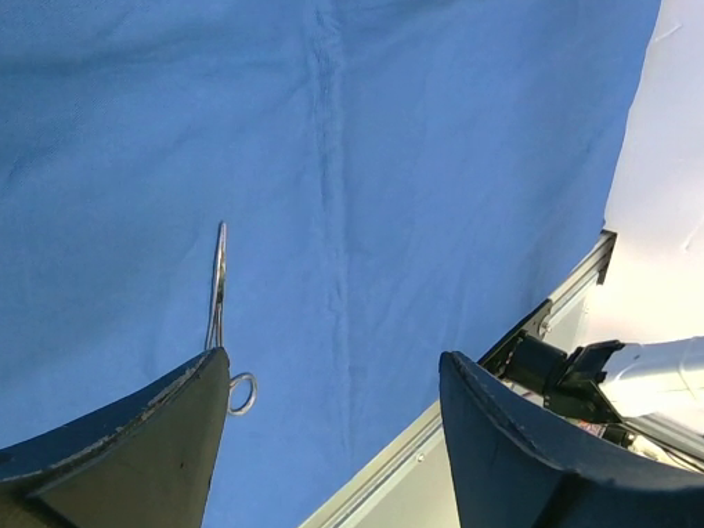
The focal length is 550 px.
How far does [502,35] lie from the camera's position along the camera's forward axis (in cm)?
40.4

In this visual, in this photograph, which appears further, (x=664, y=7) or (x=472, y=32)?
(x=664, y=7)

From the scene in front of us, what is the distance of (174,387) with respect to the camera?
11.0 cm

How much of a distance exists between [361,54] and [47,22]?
0.16 meters

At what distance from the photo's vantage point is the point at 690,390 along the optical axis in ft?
1.55

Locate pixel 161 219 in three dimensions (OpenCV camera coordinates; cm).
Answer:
(-8.6, -2.0, 24.6)

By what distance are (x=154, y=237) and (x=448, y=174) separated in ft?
0.79

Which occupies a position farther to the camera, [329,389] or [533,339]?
[533,339]

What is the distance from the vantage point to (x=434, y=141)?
1.265 feet

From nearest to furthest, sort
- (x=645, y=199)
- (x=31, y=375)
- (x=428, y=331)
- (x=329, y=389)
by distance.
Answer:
(x=31, y=375), (x=329, y=389), (x=428, y=331), (x=645, y=199)

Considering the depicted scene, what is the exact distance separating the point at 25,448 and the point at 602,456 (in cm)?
8.5

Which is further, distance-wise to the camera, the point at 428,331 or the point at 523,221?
the point at 523,221

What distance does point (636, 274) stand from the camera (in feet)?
2.73

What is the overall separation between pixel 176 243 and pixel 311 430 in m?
0.20

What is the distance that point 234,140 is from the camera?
261 millimetres

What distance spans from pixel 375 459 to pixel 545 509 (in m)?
0.46

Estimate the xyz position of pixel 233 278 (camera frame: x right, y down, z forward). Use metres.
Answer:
(-0.063, 0.008, 0.289)

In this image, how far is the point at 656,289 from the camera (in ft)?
2.70

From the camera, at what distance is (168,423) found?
10.0 centimetres

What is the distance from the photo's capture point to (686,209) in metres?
0.75

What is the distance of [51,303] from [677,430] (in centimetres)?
92.8

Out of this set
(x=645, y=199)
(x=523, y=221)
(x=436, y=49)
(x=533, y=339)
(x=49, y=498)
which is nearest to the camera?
(x=49, y=498)

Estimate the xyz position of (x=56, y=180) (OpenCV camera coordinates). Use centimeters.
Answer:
(-11.2, -3.2, 20.7)
